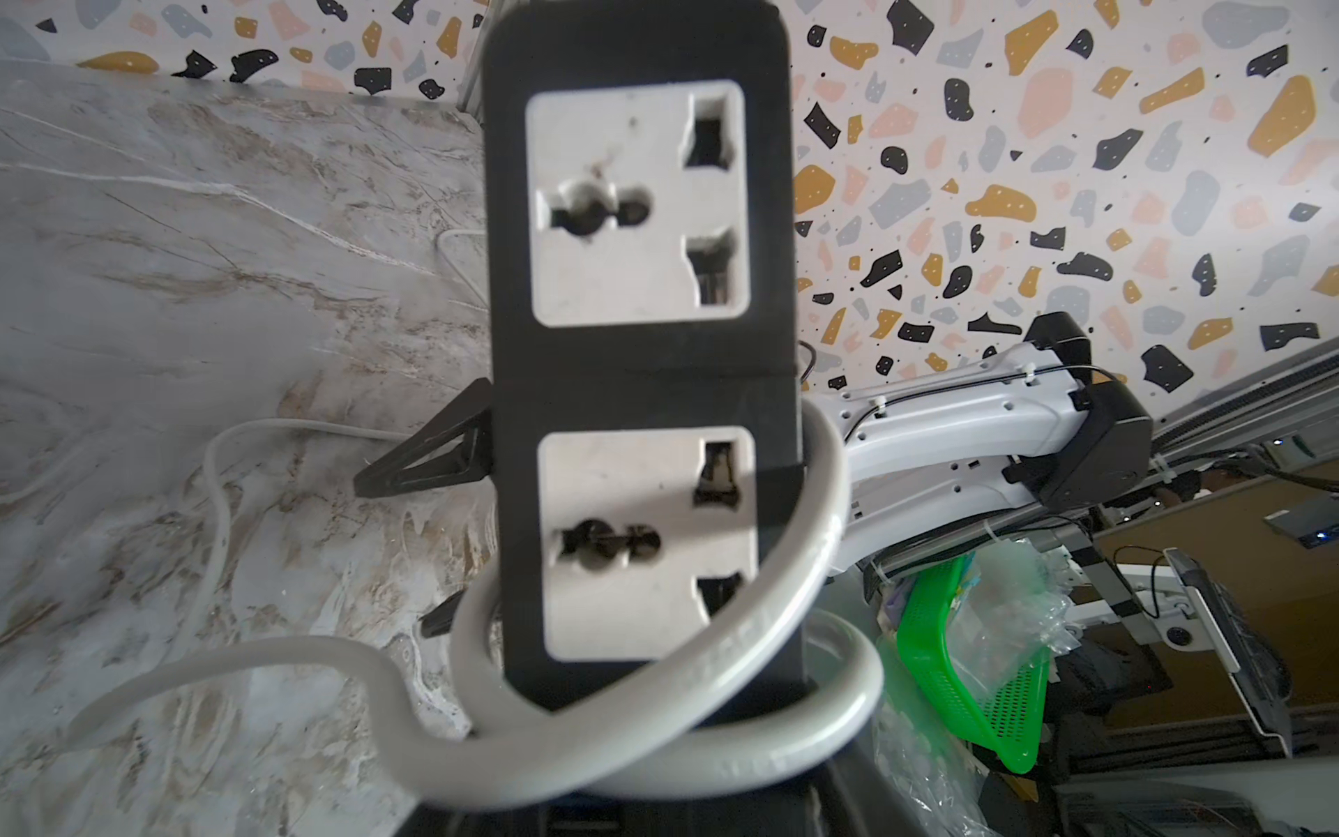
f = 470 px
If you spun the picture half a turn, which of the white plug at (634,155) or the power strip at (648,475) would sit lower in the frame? the white plug
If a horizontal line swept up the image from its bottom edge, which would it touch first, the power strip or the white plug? the power strip
